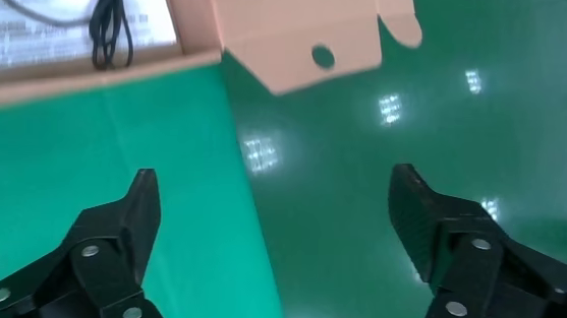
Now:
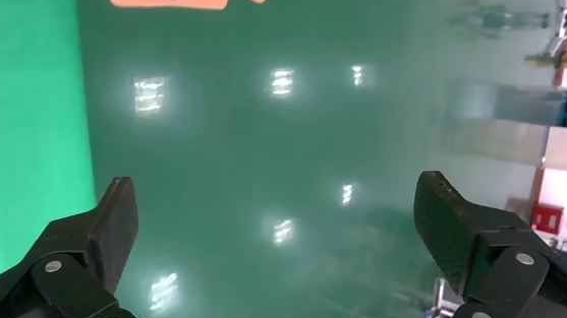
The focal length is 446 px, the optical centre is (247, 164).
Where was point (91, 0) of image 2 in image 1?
[242, 92]
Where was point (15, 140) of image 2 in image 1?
[199, 257]
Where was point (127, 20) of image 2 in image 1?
[279, 102]
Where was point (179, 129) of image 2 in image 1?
[348, 202]
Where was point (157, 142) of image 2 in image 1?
[329, 222]
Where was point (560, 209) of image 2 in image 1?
out of view
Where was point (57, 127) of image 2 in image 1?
[234, 233]
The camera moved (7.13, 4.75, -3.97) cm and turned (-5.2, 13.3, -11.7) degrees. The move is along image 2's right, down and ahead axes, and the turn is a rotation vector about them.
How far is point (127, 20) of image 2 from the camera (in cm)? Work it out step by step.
Same point in image 1: (279, 102)
Lens distortion: small
With the camera's turn undone = (279, 102) rotated by (5.2, -13.3, 11.7) degrees = (192, 57)
Parallax in x = 192 - 127 = 65 px
Pixels from centre = 192 - 247 = -55 px
Depth = (focal length * move right - pixels from centre * move ahead) / parallax = (446 * 7.13 - (-55) * (-3.97)) / 65 = (3179.98 - 218.35) / 65 = 2961.63 / 65 = 45.6 cm
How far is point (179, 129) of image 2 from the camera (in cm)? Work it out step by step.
Same point in image 1: (348, 202)
Lens distortion: small
With the camera's turn undone = (348, 202) rotated by (5.2, -13.3, 11.7) degrees = (238, 170)
Parallax in x = 238 - 179 = 59 px
Pixels from centre = 238 - 247 = -9 px
Depth = (focal length * move right - pixels from centre * move ahead) / parallax = (446 * 7.13 - (-9) * (-3.97)) / 59 = (3179.98 - 35.73) / 59 = 3144.25 / 59 = 53.3 cm
